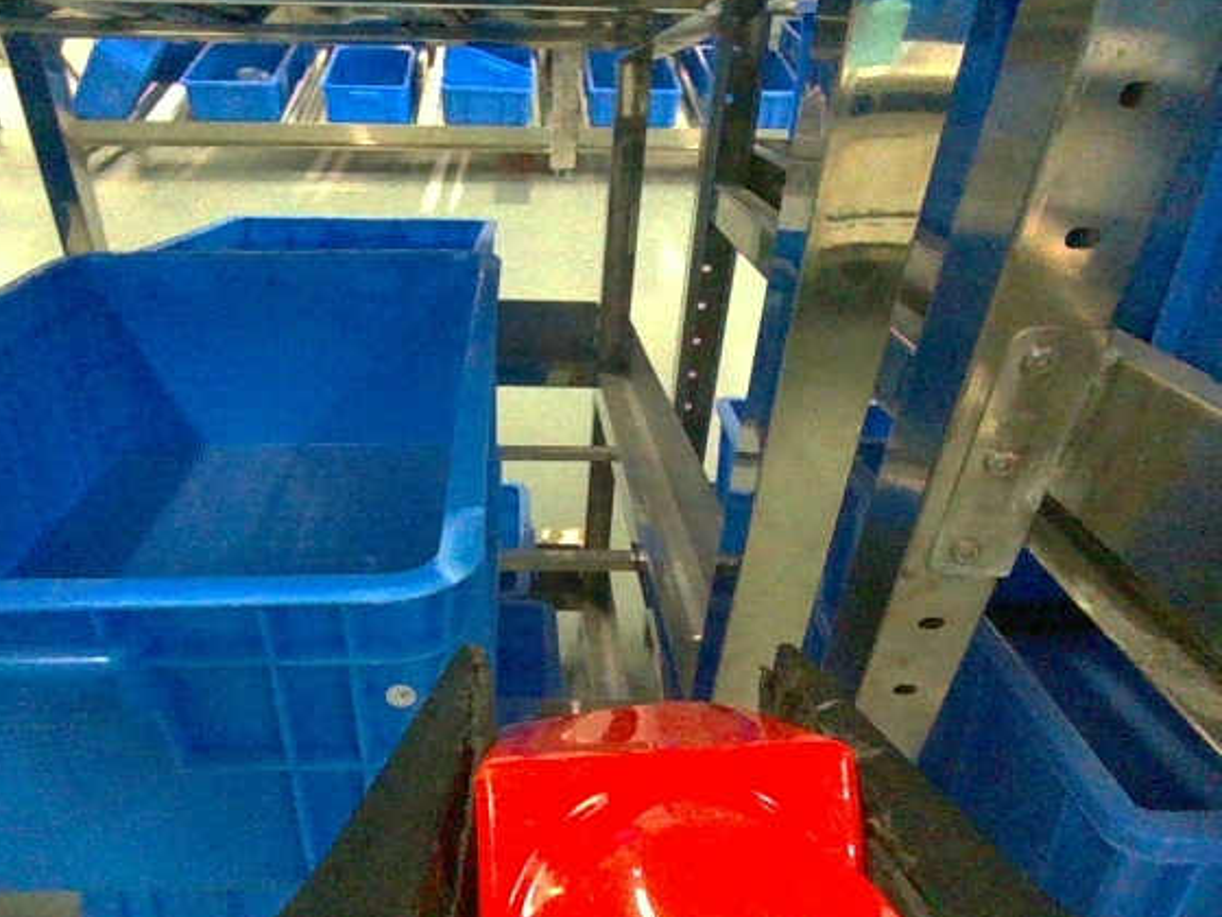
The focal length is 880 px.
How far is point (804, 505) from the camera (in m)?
0.34
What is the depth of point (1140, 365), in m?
0.33
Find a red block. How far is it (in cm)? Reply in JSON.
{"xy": [666, 848], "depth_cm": 6.5}
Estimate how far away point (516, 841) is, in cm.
6.8
